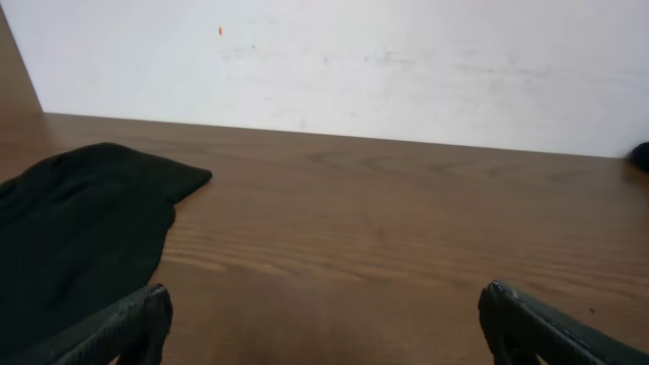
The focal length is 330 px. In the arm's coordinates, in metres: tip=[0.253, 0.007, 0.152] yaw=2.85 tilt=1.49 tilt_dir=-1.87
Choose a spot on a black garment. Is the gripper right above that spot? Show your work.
Black garment: at (88, 213)
Going straight down, the gripper lands: below the image
Gap right in the image ≈ -0.252 m
Gap up in the image ≈ 0.230 m
Image right, in the arm's axes = (cos(yaw), sin(yaw)) = (cos(2.85), sin(2.85)) = (-0.958, 0.287)
Image up, in the arm's axes = (-sin(yaw), cos(yaw)) = (-0.287, -0.958)
Move = gap right · image right + gap up · image up = -0.252 · (-0.958, 0.287) + 0.230 · (-0.287, -0.958) = (0.175, -0.293) m
Target = tip + move = (0.253, 0.007) + (0.175, -0.293) = (0.428, -0.286) m
Distance to move = √(0.175² + (-0.293)²) = 0.341 m
Lined up (within 0.02 m)? 0.341 ≥ 0.02, so no
